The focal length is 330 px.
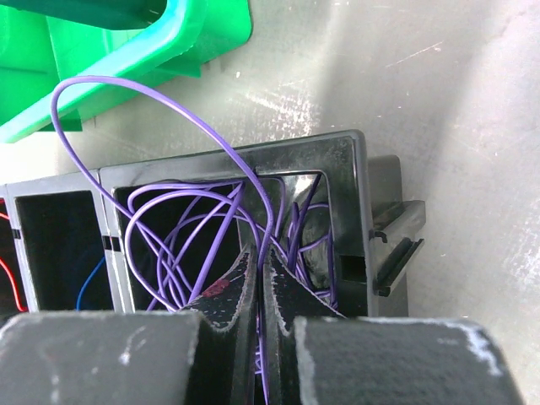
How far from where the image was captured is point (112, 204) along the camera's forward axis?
13.8cm

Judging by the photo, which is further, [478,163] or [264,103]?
[264,103]

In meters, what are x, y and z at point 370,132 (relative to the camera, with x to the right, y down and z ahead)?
(0.047, -0.034, 0.154)

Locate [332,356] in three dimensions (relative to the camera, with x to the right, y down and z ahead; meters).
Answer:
(0.006, 0.014, 0.031)

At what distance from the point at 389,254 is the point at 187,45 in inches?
4.58

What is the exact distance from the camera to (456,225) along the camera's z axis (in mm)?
140

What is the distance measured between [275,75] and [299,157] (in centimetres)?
10.7

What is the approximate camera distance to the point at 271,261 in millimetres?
116

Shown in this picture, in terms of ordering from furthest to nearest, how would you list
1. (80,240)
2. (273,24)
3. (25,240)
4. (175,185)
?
1. (80,240)
2. (25,240)
3. (273,24)
4. (175,185)

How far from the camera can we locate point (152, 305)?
0.15 meters

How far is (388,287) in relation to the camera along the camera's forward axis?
3.35 inches

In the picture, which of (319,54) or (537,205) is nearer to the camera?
(537,205)

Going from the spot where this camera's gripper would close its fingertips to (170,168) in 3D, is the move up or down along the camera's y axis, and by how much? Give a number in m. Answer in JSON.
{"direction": "up", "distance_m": 0.033}

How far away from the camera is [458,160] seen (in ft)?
0.44

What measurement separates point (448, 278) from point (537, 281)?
0.03 meters

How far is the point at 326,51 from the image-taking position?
0.522ft

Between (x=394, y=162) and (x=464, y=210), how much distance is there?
3.5 cm

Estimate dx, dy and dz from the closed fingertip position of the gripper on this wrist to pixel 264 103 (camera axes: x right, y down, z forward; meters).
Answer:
(0.001, -0.077, 0.035)

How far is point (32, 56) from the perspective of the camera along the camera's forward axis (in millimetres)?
284

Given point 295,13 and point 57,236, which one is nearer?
point 295,13

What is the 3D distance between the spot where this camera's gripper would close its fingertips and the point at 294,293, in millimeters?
60

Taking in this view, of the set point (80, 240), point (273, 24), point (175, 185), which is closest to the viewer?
point (175, 185)

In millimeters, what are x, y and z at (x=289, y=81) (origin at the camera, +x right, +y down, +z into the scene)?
(10, -65, 173)

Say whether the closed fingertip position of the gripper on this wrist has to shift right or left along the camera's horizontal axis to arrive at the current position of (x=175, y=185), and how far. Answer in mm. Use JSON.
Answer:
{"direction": "left", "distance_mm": 29}

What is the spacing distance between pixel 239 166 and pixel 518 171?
107 mm

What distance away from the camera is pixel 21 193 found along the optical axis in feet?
0.63

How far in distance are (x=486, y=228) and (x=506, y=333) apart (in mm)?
45
